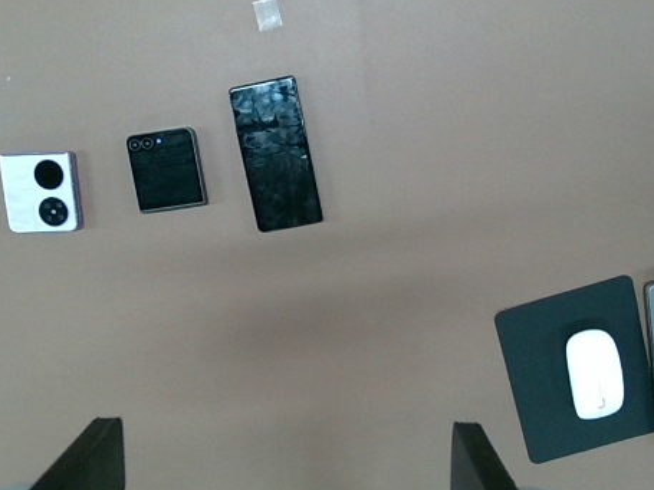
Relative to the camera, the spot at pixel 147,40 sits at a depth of 22.3 inches.
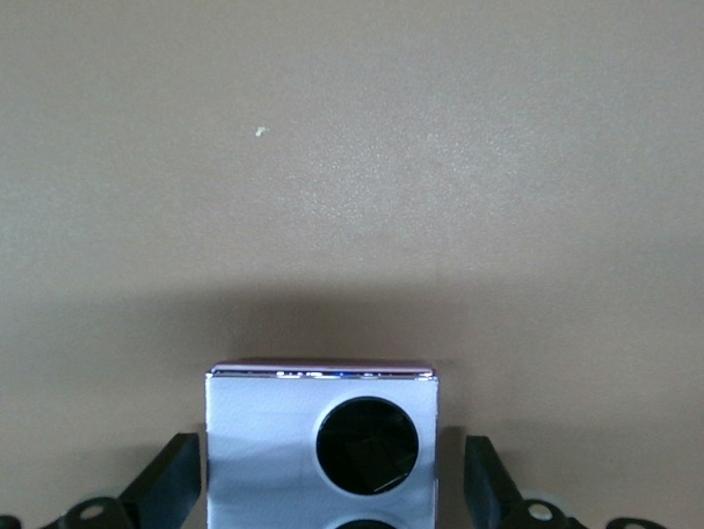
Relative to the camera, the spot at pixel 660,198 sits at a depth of 5.9 inches.
